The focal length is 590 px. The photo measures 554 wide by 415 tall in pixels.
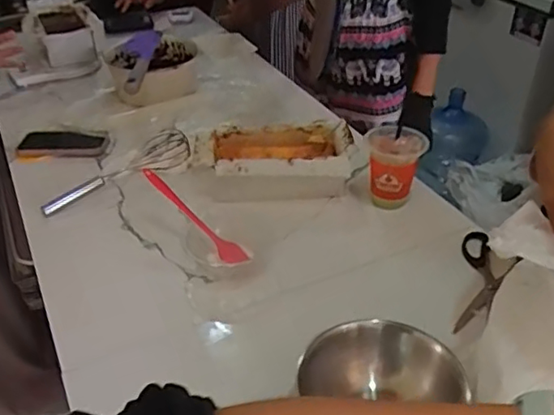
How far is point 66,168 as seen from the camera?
1.05 m

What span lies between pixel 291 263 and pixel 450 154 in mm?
1536

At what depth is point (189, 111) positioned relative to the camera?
1165 millimetres

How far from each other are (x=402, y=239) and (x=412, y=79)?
0.54 metres

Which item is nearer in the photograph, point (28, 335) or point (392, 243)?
point (392, 243)

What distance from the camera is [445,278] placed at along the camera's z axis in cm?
76.5

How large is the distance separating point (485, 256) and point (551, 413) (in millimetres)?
558

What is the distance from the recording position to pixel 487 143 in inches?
82.78

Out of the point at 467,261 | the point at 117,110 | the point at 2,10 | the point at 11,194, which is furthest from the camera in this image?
the point at 2,10

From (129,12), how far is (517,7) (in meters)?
1.23

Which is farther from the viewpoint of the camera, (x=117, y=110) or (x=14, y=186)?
(x=117, y=110)

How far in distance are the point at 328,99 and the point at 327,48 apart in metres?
0.12

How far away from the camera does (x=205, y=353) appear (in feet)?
2.41

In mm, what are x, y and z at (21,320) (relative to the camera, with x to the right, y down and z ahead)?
(-598, 265, 1387)

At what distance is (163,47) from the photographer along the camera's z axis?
126.4cm

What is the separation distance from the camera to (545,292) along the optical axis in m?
0.58

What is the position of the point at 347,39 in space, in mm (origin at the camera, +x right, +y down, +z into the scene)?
(147, -350, 1234)

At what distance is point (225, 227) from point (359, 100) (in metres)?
0.59

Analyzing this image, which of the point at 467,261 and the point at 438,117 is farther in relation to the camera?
the point at 438,117

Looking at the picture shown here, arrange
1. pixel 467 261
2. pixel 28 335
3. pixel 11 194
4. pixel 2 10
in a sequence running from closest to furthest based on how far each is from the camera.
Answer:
pixel 467 261 → pixel 11 194 → pixel 28 335 → pixel 2 10

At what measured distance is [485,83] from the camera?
6.658 feet

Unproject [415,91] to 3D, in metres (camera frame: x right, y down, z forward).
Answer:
(0.293, -0.244, 1.253)

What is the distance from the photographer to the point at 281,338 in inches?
28.14
